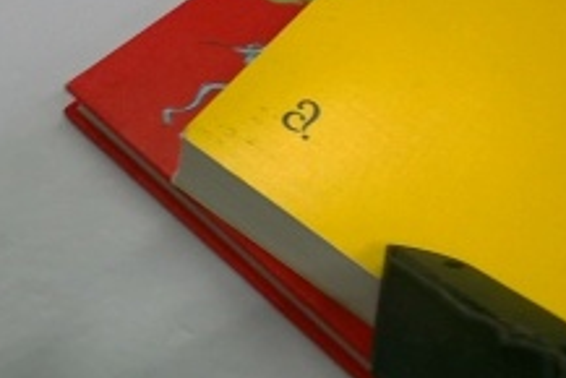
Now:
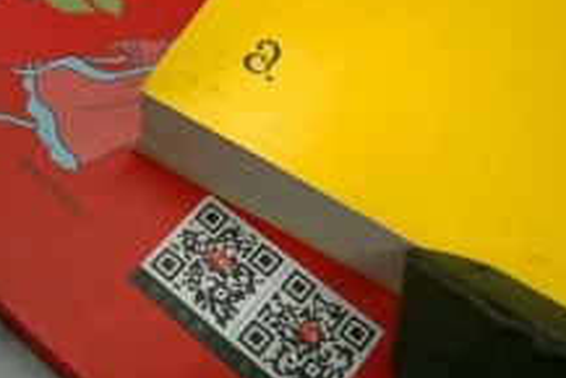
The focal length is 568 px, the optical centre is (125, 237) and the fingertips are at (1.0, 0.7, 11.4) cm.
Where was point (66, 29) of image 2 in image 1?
[278, 17]
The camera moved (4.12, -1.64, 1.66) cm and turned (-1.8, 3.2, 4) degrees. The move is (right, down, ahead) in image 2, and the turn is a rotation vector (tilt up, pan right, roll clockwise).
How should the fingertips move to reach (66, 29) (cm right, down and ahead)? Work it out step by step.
Match in image 1: (278, 17)
Lens distortion: small
Corrected for the turn = (278, 17) rotated by (1.8, -3.2, -4) degrees = (230, -10)
Disparity in x = 230 − 66 = 164 px
Pixels from centre = 230 − 125 = 105 px
Depth = (focal length × move right − pixels from centre × move ahead) ÷ disparity = (568 × 4.12 − 105 × 1.66) ÷ 164 = (2340.16 − 174.3) ÷ 164 = 2165.86 ÷ 164 = 13.2 cm
Right of the camera = (x − centre x) × depth ÷ focal length = (66 − 125) × 13.2 ÷ 568 = -1.4 cm
Down from the camera = (y − centre y) × depth ÷ focal length = (29 − 237) × 13.2 ÷ 568 = -4.8 cm
Offset = (right, down, depth) − fingertips = (-1.4, -4.8, 13.2) − (1.0, 0.7, 11.4) = (-2.4, -5.5, 1.8) cm
Between the fingers? no
